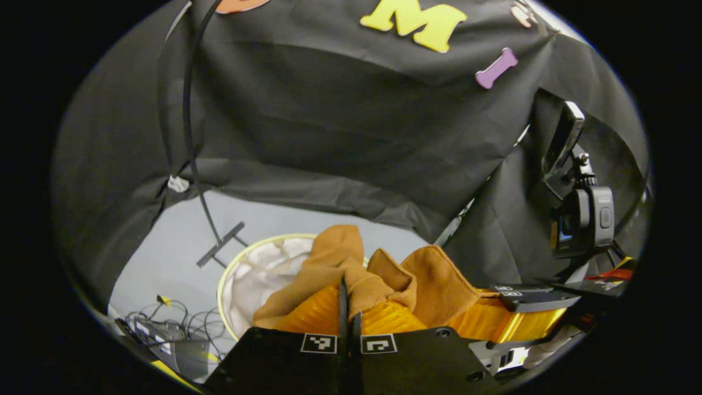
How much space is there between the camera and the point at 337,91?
0.583m

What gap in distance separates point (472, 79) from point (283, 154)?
0.822m

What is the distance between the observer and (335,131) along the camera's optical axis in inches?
27.82

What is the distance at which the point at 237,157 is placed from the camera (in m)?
0.741

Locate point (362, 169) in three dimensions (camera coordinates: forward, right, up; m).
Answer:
(0.857, 0.052, 0.138)

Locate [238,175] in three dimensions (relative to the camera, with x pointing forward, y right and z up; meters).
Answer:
(0.819, -0.516, 0.112)

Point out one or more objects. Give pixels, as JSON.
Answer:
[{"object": "laundry hamper", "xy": [228, 280]}, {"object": "black rack pole", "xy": [193, 151]}, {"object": "box", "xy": [165, 335]}, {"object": "brown garment", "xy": [335, 259]}, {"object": "grey floor", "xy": [172, 246]}]

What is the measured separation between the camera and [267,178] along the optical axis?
85.5 centimetres

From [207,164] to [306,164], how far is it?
480 mm

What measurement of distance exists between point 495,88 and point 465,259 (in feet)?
3.038

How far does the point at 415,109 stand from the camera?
0.645 m

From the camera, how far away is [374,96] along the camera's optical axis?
60.4cm

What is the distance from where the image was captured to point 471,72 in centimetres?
50.4

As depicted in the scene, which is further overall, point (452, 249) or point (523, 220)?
point (452, 249)

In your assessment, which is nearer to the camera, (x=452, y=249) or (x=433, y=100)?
(x=433, y=100)

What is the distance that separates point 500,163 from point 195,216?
1.501 metres

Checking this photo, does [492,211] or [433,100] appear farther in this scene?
[492,211]

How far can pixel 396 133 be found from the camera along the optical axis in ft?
2.368
